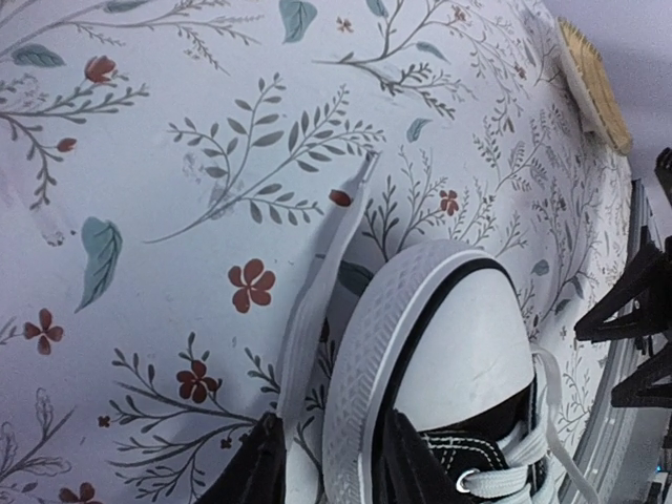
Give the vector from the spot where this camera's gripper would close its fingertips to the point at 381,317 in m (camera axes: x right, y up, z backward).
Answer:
(0.013, 0.032, -0.006)

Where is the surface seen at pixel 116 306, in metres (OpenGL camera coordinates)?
(-0.064, -0.017, -0.091)

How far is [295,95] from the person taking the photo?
0.133 meters

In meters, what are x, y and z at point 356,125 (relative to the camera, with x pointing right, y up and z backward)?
(0.010, 0.052, -0.146)

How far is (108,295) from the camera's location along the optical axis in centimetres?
9.1

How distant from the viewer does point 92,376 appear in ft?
0.275

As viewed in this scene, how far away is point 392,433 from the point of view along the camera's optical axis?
0.081m

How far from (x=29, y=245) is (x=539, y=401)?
0.180m

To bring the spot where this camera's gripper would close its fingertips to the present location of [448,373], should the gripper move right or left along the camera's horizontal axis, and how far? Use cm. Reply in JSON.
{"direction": "right", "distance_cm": 3.4}

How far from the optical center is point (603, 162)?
1.083ft

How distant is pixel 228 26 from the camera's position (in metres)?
0.123

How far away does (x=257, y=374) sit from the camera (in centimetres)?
10.9

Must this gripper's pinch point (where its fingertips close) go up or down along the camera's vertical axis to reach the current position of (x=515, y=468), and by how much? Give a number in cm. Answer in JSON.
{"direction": "down", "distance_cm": 2.4}

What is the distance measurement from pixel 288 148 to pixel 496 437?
0.415ft

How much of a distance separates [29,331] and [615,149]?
17.07 inches

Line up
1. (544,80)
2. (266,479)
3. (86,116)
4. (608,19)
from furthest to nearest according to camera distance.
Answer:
1. (608,19)
2. (544,80)
3. (86,116)
4. (266,479)

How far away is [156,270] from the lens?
9.9 centimetres

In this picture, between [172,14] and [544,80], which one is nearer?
[172,14]

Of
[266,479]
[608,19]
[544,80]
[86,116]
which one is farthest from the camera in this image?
[608,19]

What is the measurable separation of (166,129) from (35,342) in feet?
0.261

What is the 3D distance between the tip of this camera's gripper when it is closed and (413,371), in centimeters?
2.8

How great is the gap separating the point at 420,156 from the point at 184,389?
0.454 feet

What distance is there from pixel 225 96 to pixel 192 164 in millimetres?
30

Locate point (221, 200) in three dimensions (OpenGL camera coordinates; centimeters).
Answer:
(-3.7, 1.5, -11.3)

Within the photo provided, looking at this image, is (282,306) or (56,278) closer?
(56,278)

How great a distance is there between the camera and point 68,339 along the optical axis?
8.2cm

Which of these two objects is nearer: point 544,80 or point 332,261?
point 332,261
